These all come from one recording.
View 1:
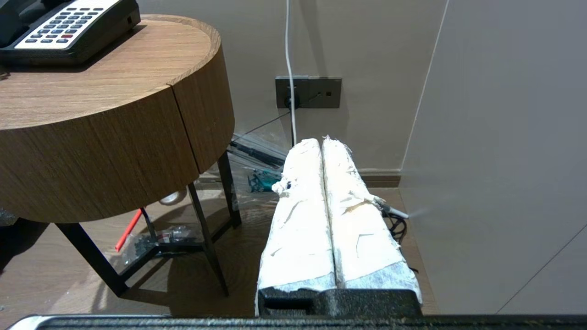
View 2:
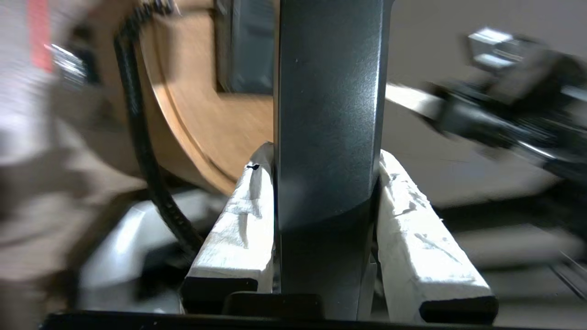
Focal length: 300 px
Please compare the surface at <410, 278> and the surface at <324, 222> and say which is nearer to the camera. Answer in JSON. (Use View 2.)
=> {"result": "surface at <410, 278>"}
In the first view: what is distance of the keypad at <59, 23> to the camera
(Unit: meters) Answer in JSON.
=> {"result_m": 0.429}
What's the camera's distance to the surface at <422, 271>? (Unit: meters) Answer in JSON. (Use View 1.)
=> {"result_m": 0.773}
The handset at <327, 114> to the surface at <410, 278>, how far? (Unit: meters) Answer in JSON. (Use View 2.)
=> {"result_m": 0.063}
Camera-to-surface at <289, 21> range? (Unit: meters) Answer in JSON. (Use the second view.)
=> {"result_m": 0.104}
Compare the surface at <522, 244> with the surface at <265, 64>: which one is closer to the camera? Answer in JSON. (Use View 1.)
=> {"result": "surface at <522, 244>"}
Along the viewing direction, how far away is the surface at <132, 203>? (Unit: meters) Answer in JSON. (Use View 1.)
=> {"result_m": 0.404}
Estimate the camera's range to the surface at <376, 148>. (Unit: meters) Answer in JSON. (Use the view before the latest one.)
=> {"result_m": 0.915}
